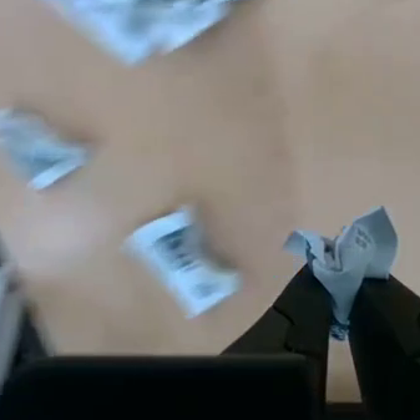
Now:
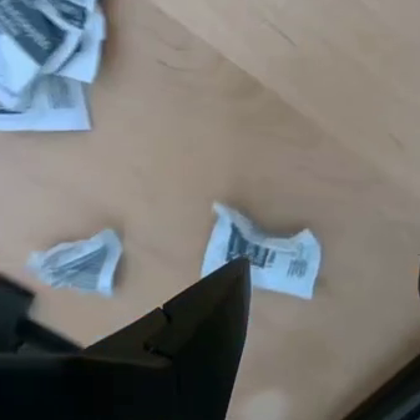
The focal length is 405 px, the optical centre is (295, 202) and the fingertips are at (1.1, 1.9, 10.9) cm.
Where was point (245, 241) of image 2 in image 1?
[180, 244]
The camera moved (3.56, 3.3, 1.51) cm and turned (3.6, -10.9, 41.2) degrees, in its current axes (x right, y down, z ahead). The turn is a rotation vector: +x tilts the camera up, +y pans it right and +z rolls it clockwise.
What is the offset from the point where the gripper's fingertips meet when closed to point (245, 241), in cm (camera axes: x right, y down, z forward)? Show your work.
Same point in image 1: (180, 244)
Lens distortion: small
Corrected for the turn = (180, 244) rotated by (-3.6, 10.9, -41.2) degrees = (316, 305)
Disparity in x = 316 − 245 = 71 px
Pixels from centre = 316 − 295 = 21 px
Depth = (focal length × move right − pixels from centre × move ahead) / disparity = (405 × 3.56 − 21 × 1.51) / 71 = (1441.8 − 31.71) / 71 = 1410.09 / 71 = 19.9 cm
Right of the camera = (x − centre x) × depth / focal length = (245 − 295) × 19.9 / 405 = -2.5 cm
Down from the camera = (y − centre y) × depth / focal length = (241 − 202) × 19.9 / 405 = 1.9 cm
From the fingertips = (right, down, depth) − fingertips = (-2.5, 1.9, 19.9) − (1.1, 1.9, 10.9) = (-3.6, 0.0, 9.0) cm
Between the fingers? no
